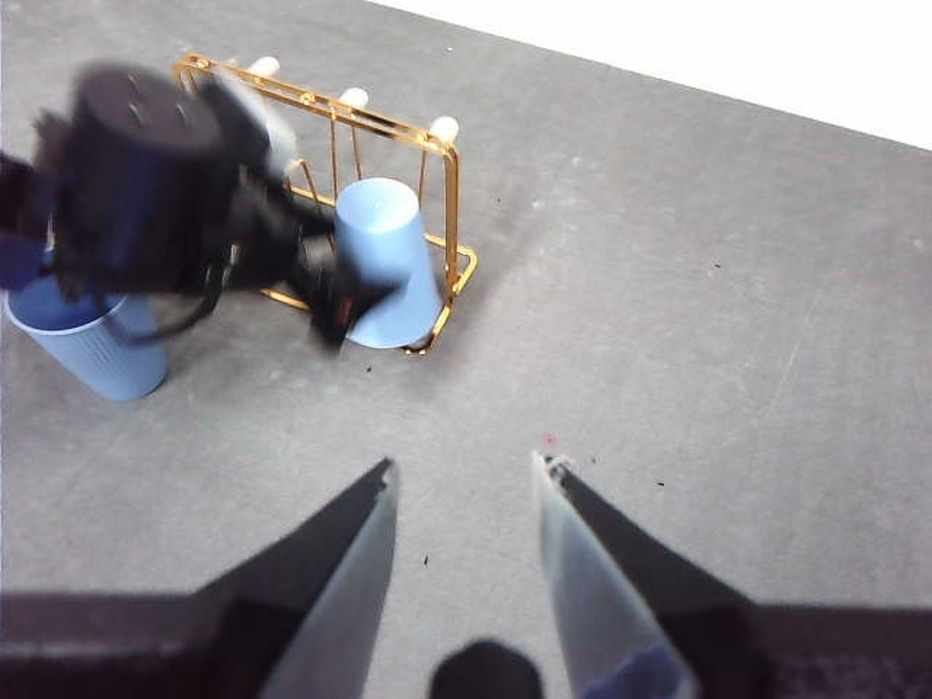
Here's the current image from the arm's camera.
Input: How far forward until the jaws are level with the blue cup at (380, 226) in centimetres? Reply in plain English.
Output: The forward offset of the blue cup at (380, 226) from the gripper's fingertips along the approach axis is 33.1 centimeters.
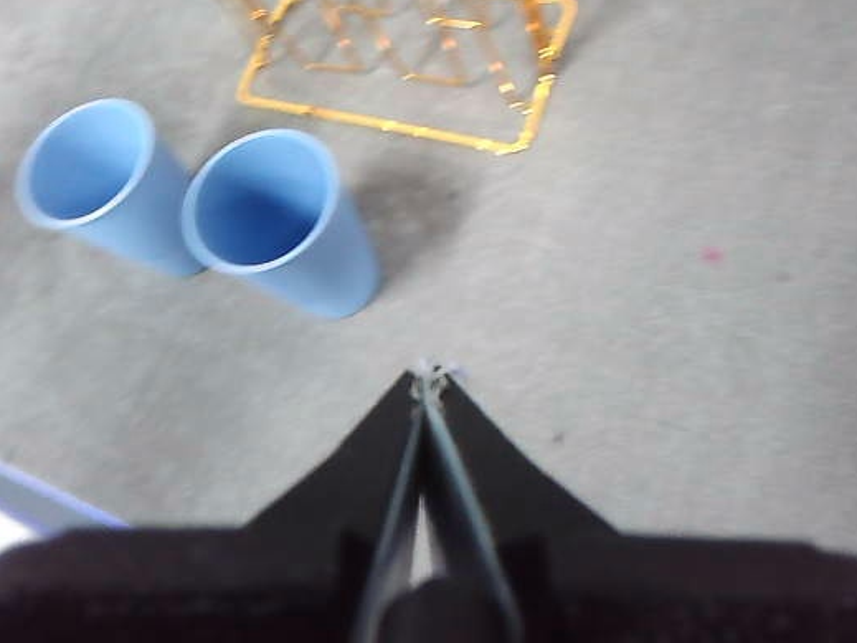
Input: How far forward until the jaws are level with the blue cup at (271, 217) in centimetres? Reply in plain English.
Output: The forward offset of the blue cup at (271, 217) from the gripper's fingertips along the approach axis is 31.8 centimeters.
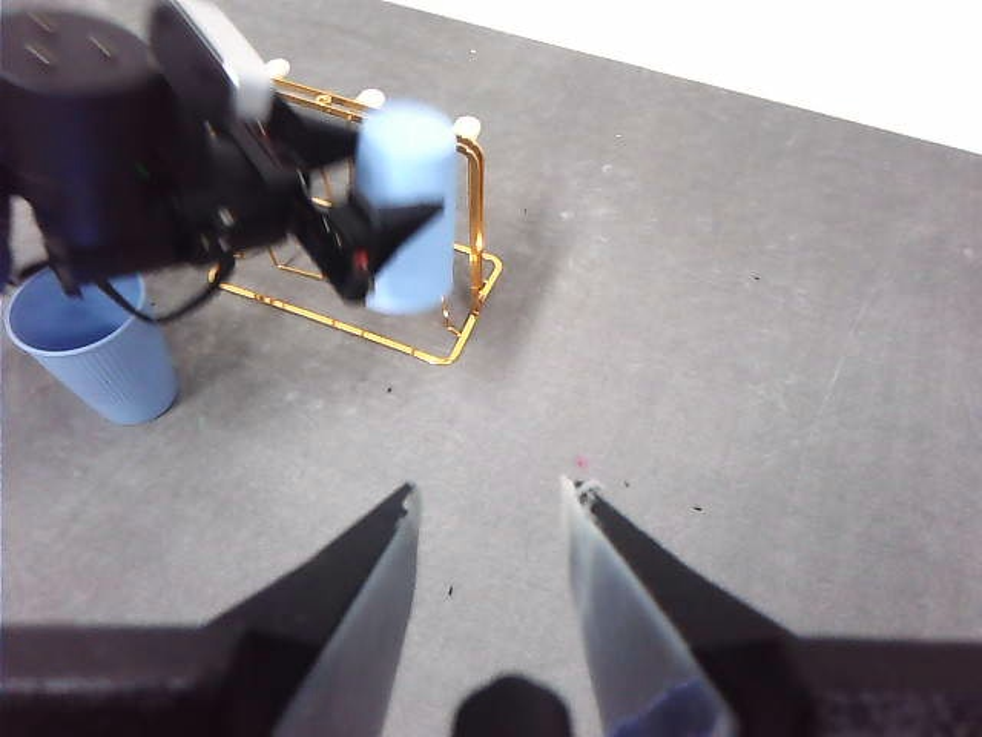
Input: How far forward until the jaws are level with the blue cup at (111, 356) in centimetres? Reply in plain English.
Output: The forward offset of the blue cup at (111, 356) from the gripper's fingertips along the approach axis is 30.3 centimeters.
